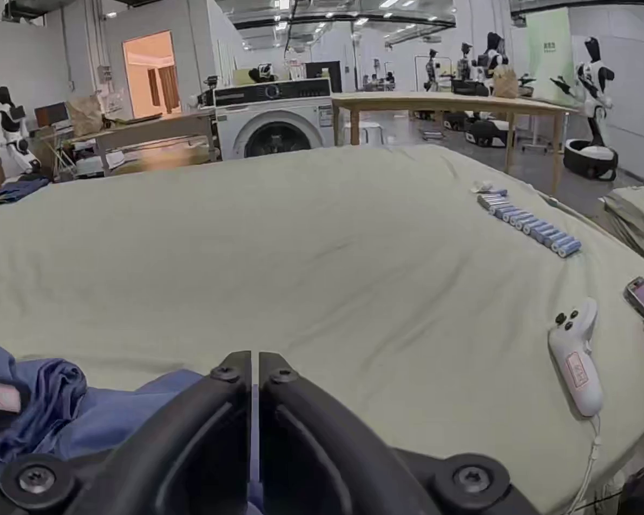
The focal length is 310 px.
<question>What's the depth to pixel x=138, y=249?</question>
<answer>46.9 cm</answer>
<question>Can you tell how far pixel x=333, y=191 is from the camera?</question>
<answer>68.8 cm</answer>
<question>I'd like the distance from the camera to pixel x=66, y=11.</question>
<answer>307.2 cm</answer>
